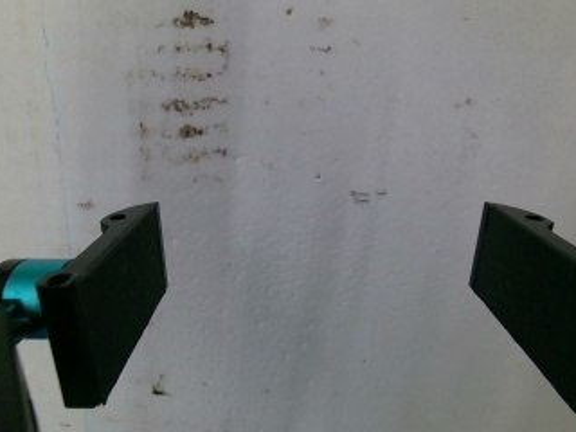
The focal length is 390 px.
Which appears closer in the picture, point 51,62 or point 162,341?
point 51,62

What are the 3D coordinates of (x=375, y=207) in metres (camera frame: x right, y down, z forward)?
(0.039, -0.004, 0.175)

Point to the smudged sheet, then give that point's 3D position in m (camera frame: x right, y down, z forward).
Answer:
(306, 135), at (0.008, -0.035, 0.169)

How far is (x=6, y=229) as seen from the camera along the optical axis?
0.18m

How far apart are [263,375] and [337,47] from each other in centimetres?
15.7

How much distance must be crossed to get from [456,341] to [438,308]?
2.0cm

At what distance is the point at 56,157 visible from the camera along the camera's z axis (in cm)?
17.2

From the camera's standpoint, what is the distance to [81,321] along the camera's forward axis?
0.220ft

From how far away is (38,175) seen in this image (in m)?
0.17

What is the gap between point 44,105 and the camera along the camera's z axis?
0.548 ft

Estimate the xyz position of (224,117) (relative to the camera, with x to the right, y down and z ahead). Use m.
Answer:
(-0.028, -0.042, 0.167)

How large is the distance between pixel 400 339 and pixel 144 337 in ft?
0.41

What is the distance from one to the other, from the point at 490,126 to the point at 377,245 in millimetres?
70

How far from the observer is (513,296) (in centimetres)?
9.2

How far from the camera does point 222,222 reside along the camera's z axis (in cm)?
17.8

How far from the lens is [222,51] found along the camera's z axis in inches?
6.35

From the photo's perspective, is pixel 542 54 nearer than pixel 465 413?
Yes

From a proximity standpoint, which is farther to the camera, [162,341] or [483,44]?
[162,341]
